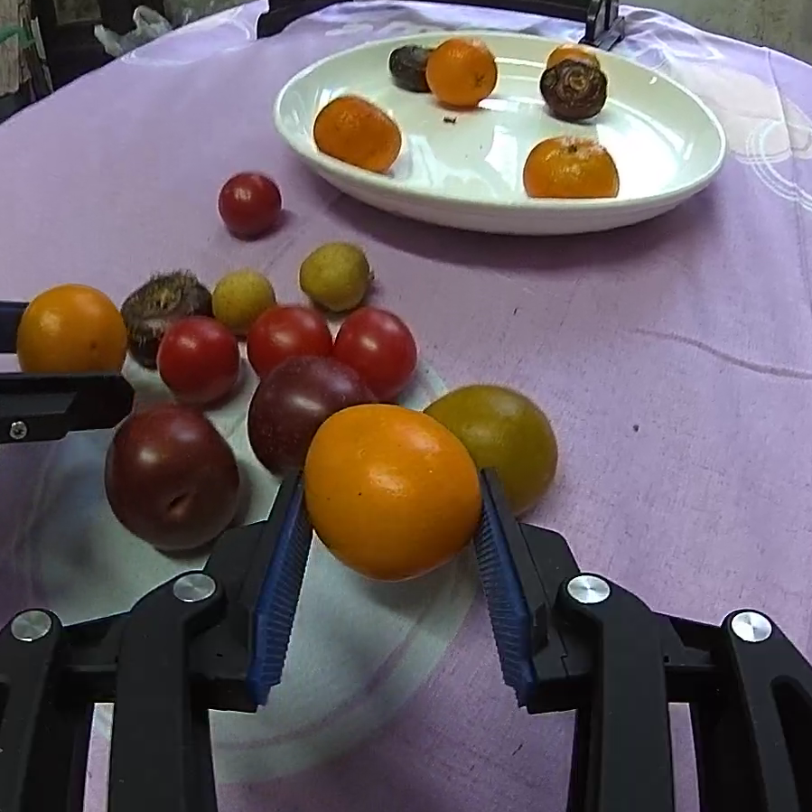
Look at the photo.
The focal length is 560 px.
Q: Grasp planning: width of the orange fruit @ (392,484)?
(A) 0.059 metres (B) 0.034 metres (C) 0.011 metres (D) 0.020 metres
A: (B)
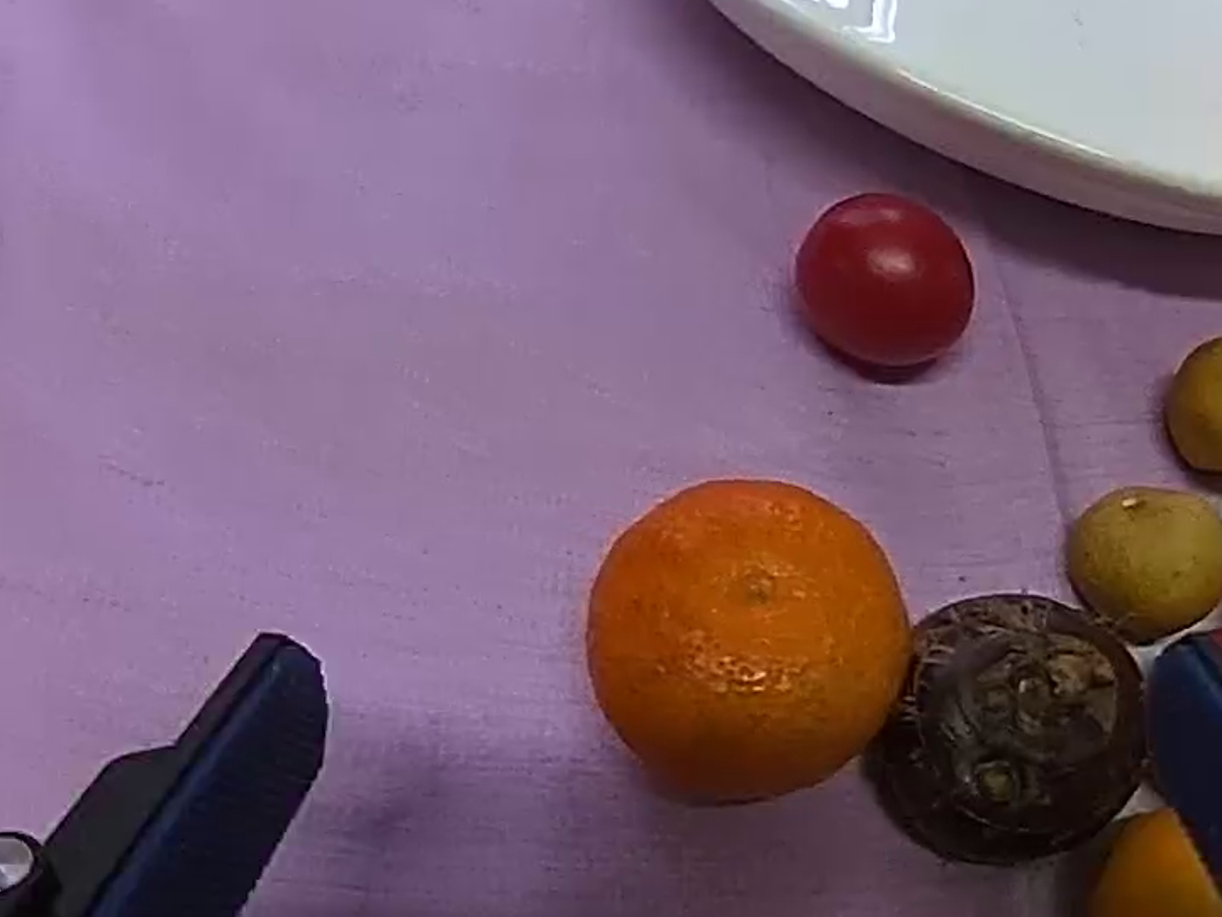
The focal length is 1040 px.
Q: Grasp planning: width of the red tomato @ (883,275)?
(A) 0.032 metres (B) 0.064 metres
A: (A)
